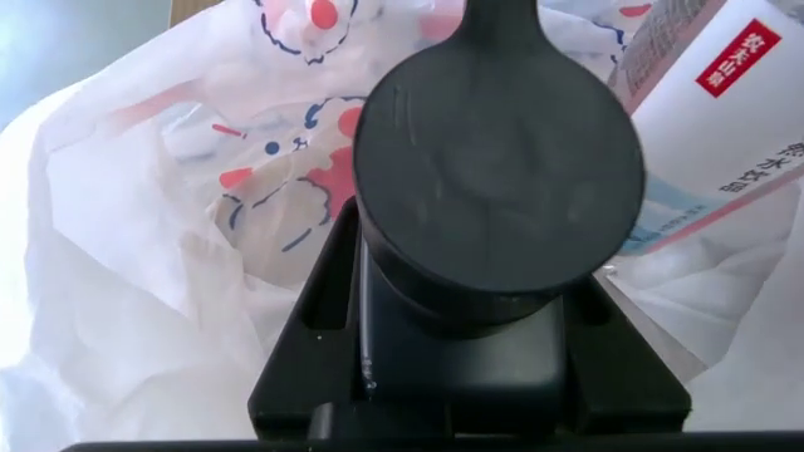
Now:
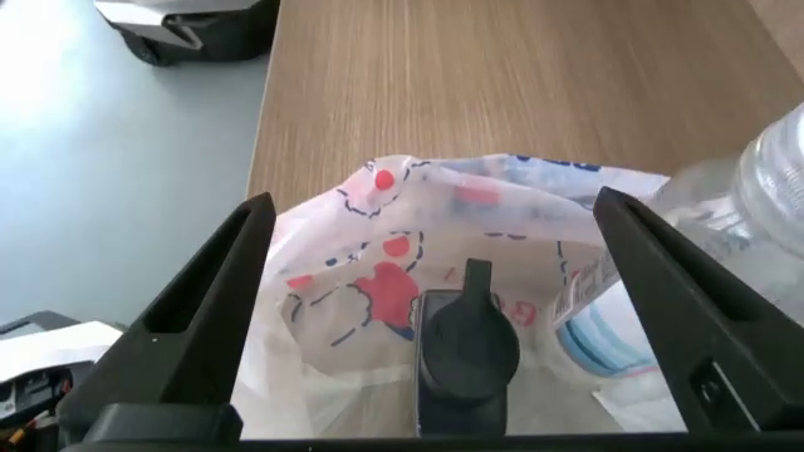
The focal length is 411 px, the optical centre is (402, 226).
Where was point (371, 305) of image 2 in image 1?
[329, 200]
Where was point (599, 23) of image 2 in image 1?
out of view
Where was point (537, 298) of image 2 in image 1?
hidden
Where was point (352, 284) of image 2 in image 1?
[304, 177]
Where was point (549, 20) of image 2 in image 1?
out of view
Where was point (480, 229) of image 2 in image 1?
hidden
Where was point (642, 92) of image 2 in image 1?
out of view
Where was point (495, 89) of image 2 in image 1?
out of view
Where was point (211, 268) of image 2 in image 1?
on the gripper
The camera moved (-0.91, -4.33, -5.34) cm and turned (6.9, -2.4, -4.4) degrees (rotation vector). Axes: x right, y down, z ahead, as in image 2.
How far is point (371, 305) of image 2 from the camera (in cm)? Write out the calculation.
Match in image 1: (329, 200)
Lens distortion: small
Without the rotation = (329, 200) rotated by (-6.9, 2.4, 4.4) degrees = (347, 245)
Shift in y = 245 - 305 = -60 px
Pixels from centre = 245 - 226 = 19 px
Depth = (focal length · move down - pixels from centre · move ahead) / shift = (411 · (-4.33) - 19 · (-5.34)) / (-60) = (-1779.63 - (-101.46)) / (-60) = -1678.17 / (-60) = 28.0 cm
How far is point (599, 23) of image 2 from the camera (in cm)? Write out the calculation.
Match in image 1: out of view, so can't triangulate
Estimated depth ≈ 39.4 cm
